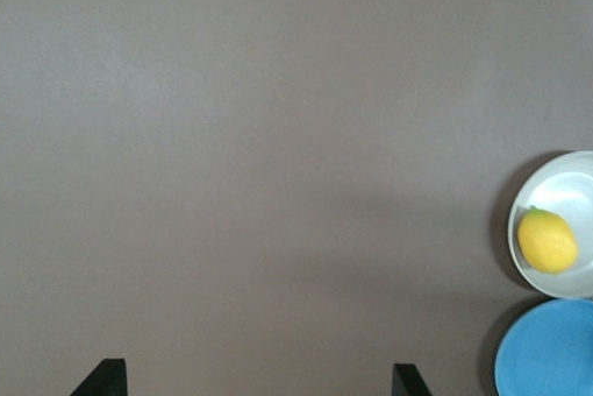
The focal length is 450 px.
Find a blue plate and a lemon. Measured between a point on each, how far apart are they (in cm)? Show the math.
Blue plate: at (562, 366), depth ≈ 64.0 cm
Lemon: at (547, 239), depth ≈ 56.1 cm
Difference in the image plane ≈ 19.8 cm
Depth difference = 64.0 - 56.1 = 7.9 cm
Straight-line distance = √(difference in the image plane² + depth difference²) = √(19.8² + 7.9²) = 21.3 cm
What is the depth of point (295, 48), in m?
0.556
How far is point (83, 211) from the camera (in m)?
0.567
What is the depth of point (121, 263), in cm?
58.1
